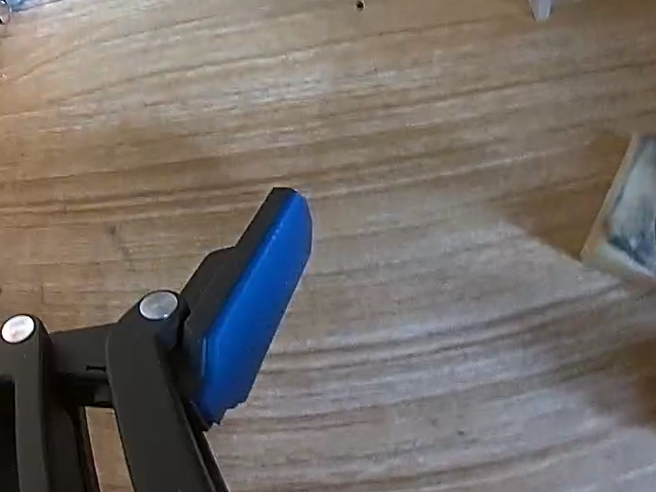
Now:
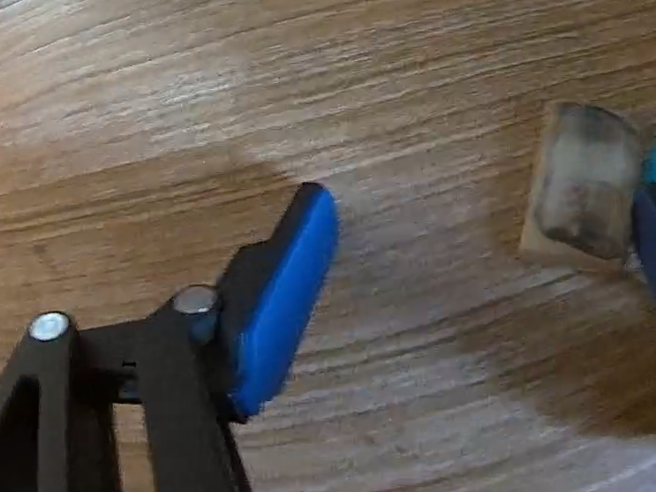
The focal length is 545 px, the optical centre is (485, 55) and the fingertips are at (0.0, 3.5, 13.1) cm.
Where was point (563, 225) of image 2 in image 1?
[626, 239]
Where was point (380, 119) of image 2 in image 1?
[459, 135]
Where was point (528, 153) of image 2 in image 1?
[592, 174]
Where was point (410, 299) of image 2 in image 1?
[480, 297]
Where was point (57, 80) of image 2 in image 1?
[135, 72]
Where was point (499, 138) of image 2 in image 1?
[565, 160]
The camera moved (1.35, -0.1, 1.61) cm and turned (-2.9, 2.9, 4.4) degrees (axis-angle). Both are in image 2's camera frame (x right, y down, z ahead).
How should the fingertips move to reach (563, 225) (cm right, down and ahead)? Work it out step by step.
Match in image 1: (626, 239)
Lens distortion: too large to triangulate
Depth by eye ~ 11.4 cm
Right of the camera ~ 1.7 cm
Down from the camera ~ 3.7 cm
From the fingertips = (right, down, depth) - fingertips = (1.7, 3.7, 11.4) - (0.0, 3.5, 13.1) = (1.7, 0.2, -1.7) cm
Between the fingers? yes
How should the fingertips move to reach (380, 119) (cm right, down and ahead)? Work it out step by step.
Match in image 1: (459, 135)
Lens distortion: small
Without the rotation = (459, 135) rotated by (2.9, -2.9, -4.4) degrees = (437, 110)
Disparity in x = 437 - 380 = 57 px
Pixels from centre = 437 - 485 = -48 px
Depth = (focal length * move right - pixels from centre * move ahead) / disparity = (545 * 1.35 - (-48) * 1.61) / 57 = (735.75 - (-77.28)) / 57 = 813.03 / 57 = 14.3 cm
Right of the camera = (x - centre x) * depth / focal length = (380 - 485) * 14.3 / 545 = -2.8 cm
Down from the camera = (y - centre y) * depth / focal length = (119 - 55) * 14.3 / 545 = 1.7 cm
From the fingertips = (right, down, depth) - fingertips = (-2.8, 1.7, 14.3) - (0.0, 3.5, 13.1) = (-2.8, -1.8, 1.2) cm
Between the fingers? no
